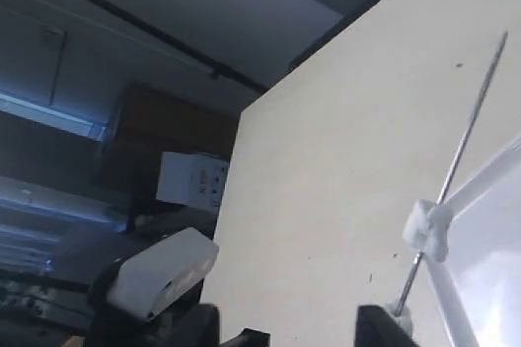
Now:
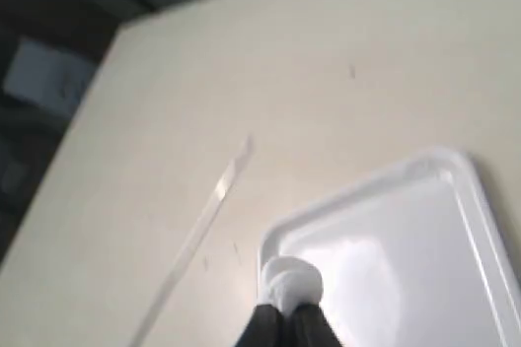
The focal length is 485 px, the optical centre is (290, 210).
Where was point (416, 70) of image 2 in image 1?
out of view
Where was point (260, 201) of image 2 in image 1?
[402, 204]
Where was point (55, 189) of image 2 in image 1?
[216, 257]
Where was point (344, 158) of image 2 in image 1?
[475, 141]
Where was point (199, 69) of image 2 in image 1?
[321, 119]
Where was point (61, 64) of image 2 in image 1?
[199, 165]
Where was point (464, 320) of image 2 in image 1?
out of view
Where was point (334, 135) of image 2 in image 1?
[460, 126]
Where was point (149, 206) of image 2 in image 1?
[300, 243]
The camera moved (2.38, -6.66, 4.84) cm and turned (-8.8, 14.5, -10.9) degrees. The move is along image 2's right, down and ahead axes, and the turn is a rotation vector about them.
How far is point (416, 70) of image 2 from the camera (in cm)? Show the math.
Match in image 1: out of view, so can't triangulate
Depth by eye ≈ 40.5 cm
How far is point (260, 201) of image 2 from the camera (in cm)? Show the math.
Match in image 1: (402, 204)
Lens distortion: small
Without the rotation = (402, 204) rotated by (8.8, -14.5, 10.9) degrees = (285, 139)
Parallax in y = 139 − 201 = -62 px
Pixels from centre = 139 − 210 = -71 px
Depth = (focal length × move down − pixels from centre × move ahead) ÷ parallax = (485 × (-6.66) − (-71) × 4.84) ÷ (-62) = (-3230.1 − (-343.64)) ÷ (-62) = -2886.46 ÷ (-62) = 46.6 cm
